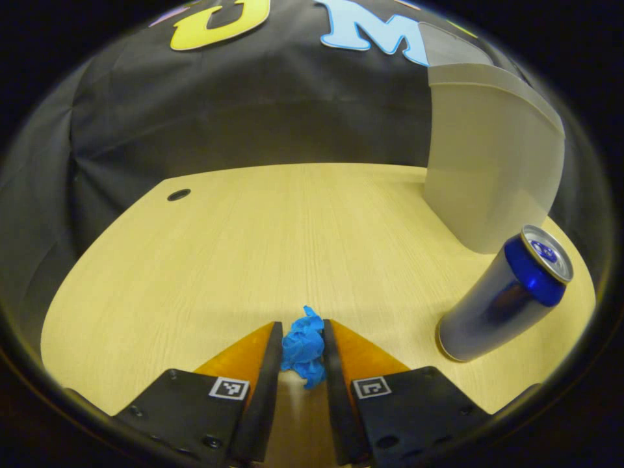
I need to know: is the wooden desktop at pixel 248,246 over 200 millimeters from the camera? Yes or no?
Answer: yes
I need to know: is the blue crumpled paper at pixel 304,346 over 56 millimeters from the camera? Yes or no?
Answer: yes
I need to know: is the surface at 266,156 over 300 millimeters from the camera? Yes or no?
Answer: yes
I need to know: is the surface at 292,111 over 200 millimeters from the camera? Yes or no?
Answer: yes
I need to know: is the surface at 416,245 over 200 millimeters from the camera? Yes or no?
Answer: yes
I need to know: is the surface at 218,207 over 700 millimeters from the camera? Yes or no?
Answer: no
